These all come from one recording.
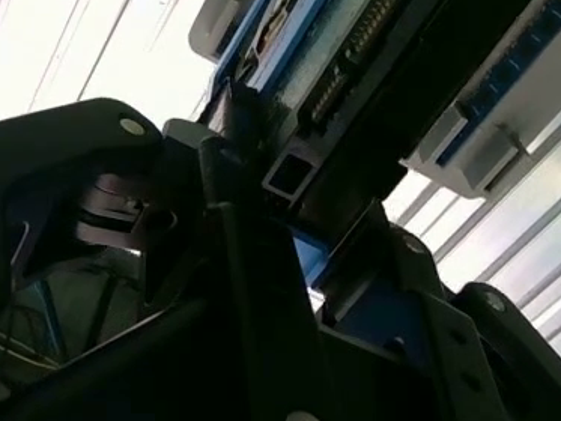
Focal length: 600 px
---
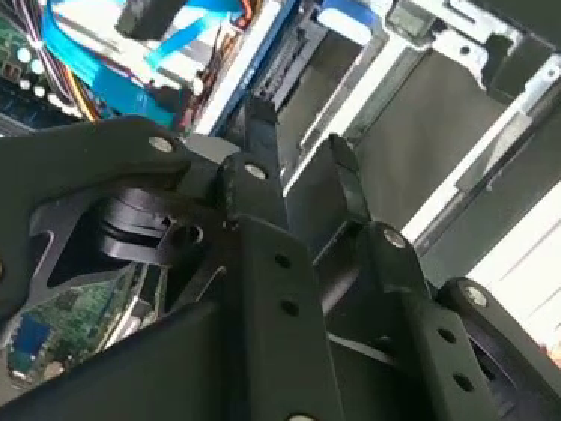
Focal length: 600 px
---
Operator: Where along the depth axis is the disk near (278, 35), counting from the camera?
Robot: 194 millimeters
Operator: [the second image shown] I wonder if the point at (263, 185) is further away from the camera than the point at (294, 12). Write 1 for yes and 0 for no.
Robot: 0
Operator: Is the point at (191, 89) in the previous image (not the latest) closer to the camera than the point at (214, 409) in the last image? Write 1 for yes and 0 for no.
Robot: 0
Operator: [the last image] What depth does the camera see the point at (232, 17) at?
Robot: 255 millimeters
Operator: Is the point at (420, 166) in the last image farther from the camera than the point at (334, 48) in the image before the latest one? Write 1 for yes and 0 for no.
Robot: 1
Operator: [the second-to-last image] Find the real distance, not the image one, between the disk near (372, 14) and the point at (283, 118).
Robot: 31 millimeters
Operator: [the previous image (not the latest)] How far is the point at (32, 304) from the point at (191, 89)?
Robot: 1348 millimeters
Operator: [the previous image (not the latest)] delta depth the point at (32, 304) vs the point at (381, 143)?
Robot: 1400 millimeters
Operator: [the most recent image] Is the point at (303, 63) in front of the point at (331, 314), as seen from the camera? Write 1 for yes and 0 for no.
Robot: 0
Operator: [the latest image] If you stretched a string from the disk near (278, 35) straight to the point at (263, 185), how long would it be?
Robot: 92 millimeters
